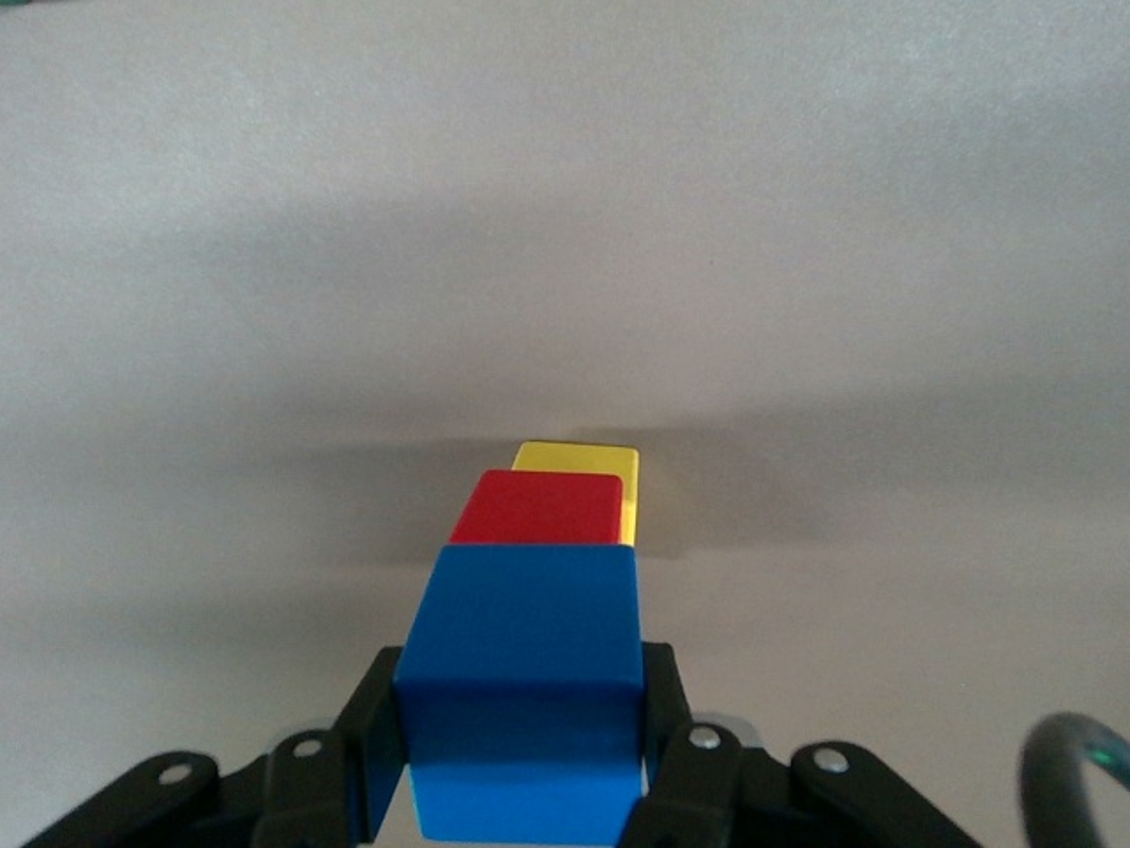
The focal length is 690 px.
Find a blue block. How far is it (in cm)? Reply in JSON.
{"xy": [519, 670], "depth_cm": 13.5}
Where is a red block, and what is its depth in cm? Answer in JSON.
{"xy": [516, 507], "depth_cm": 21.5}
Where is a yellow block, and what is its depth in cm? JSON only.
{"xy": [535, 454], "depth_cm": 27.7}
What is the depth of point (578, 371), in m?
0.277
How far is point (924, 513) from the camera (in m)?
0.285
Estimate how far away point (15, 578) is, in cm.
35.4
